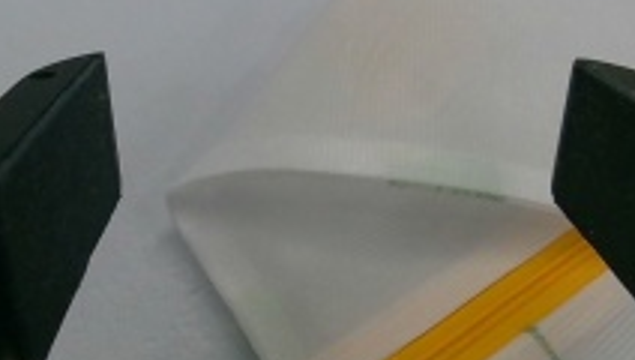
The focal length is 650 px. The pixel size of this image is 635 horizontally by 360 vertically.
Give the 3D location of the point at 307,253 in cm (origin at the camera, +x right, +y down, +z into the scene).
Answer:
(-0.3, 1.8, 16.2)

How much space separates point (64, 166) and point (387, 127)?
106 millimetres

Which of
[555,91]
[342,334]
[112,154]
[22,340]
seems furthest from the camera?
[555,91]

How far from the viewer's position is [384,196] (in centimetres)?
16.8

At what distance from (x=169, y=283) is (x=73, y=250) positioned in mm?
74

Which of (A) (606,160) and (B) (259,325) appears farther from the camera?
(B) (259,325)

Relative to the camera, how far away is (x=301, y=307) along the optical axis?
15.5 centimetres

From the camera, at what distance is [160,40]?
0.640ft

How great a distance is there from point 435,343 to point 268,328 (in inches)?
1.49

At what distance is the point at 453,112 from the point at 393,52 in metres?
0.026

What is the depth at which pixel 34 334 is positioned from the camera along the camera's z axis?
0.079 metres

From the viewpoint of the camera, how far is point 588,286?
0.503ft

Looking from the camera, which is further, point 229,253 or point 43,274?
point 229,253

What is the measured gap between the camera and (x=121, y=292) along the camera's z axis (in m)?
0.161

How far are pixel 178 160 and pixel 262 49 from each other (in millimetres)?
43

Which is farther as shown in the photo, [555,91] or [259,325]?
[555,91]

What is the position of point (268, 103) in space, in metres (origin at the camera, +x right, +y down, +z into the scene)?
(-0.014, -0.022, 0.184)

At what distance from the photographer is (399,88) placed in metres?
0.183

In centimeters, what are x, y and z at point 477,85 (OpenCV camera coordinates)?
(4.5, -2.7, 18.2)

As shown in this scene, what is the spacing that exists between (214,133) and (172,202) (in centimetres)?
2.3

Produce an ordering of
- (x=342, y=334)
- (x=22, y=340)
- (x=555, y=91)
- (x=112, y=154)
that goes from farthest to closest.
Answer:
(x=555, y=91), (x=342, y=334), (x=112, y=154), (x=22, y=340)

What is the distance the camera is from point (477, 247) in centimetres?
15.9

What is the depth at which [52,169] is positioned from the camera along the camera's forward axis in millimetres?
83
